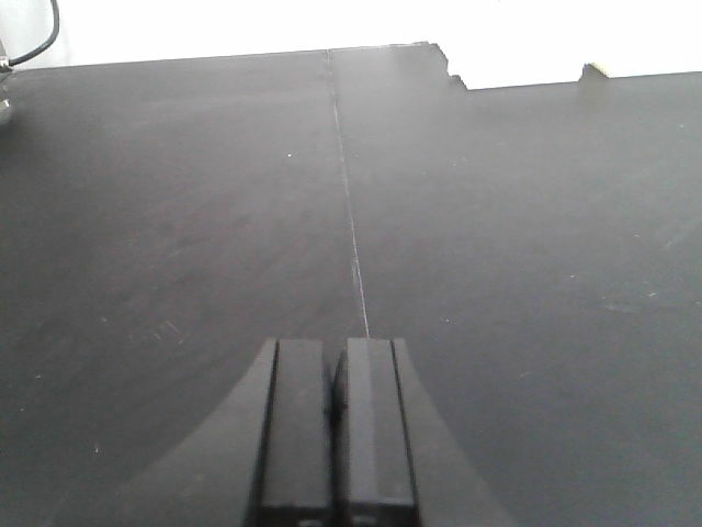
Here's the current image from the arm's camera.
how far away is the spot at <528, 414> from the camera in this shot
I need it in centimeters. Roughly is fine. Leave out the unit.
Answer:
26
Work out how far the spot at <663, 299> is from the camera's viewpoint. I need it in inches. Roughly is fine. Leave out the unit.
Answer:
13
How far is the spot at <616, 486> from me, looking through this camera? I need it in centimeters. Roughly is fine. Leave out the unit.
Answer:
24
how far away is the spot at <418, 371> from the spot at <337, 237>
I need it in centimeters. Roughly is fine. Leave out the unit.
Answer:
13
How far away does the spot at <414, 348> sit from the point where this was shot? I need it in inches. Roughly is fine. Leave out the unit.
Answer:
12
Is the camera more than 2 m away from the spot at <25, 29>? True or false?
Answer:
false
